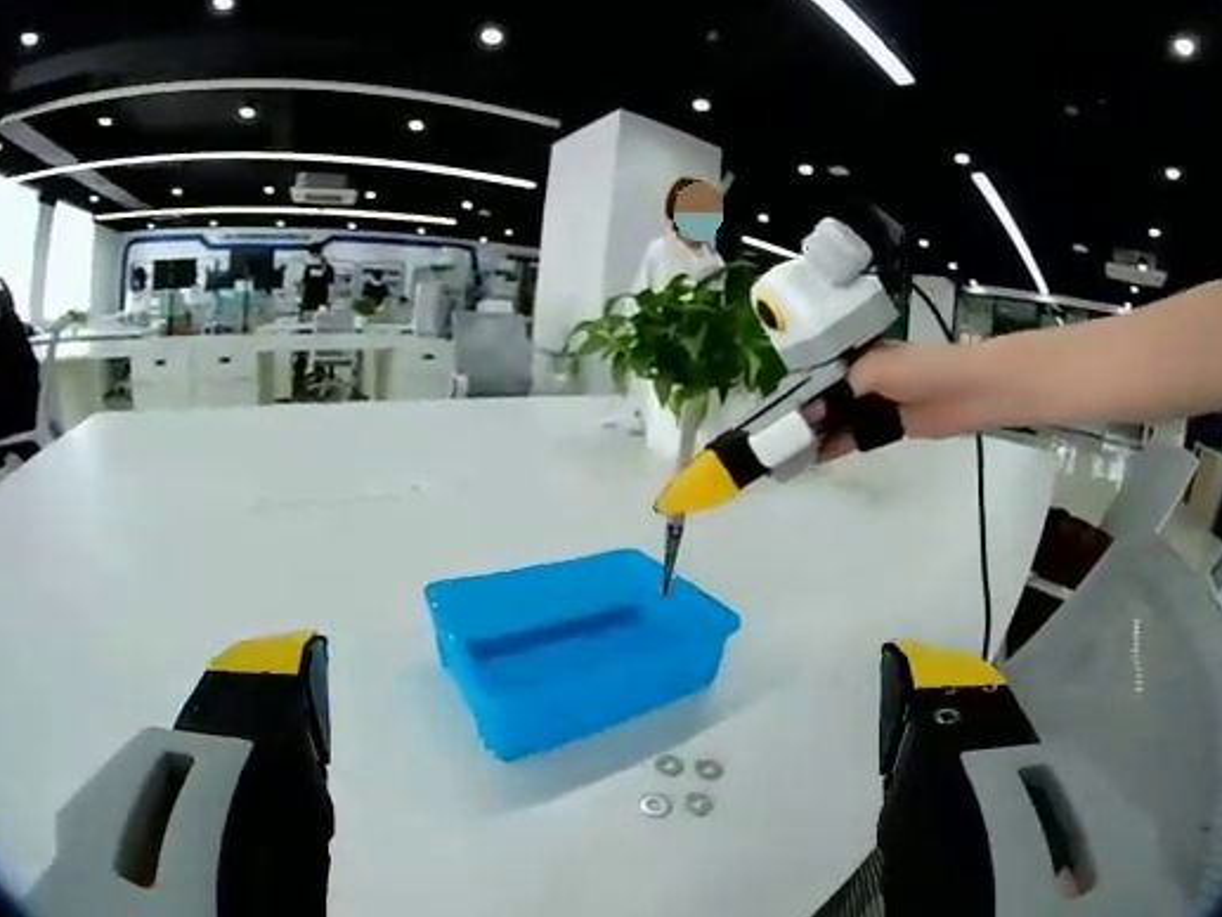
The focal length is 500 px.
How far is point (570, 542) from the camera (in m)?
0.49
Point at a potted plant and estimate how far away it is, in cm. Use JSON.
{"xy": [689, 336], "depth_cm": 72.8}
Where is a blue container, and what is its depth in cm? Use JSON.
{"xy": [559, 651], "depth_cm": 31.3}
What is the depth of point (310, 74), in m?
2.34
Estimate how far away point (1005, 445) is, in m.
1.19
